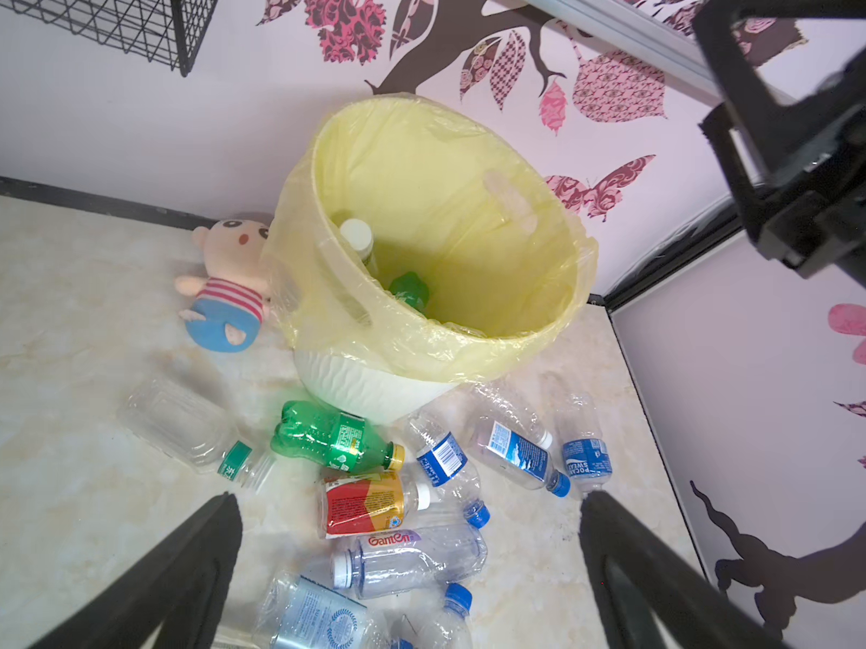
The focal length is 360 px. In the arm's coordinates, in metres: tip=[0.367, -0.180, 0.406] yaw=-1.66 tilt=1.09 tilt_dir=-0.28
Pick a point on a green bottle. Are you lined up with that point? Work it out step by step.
Green bottle: at (320, 434)
Where the gripper would land if lowered straight down: (277, 560)
Gap right in the picture ≈ 0.021 m
Gap up in the picture ≈ 0.113 m
Picture right, in the arm's axes = (cos(yaw), sin(yaw)) = (cos(-1.66), sin(-1.66)) = (-0.089, -0.996)
Picture up, in the arm's axes = (-sin(yaw), cos(yaw)) = (0.996, -0.089)
Move = gap right · picture right + gap up · picture up = 0.021 · (-0.089, -0.996) + 0.113 · (0.996, -0.089) = (0.111, -0.031) m
Goal = tip + move = (0.367, -0.180) + (0.111, -0.031) = (0.478, -0.211) m
Distance to move = √(0.111² + (-0.031)²) = 0.115 m
Lined up (within 0.02 m)? 0.115 ≥ 0.02, so no
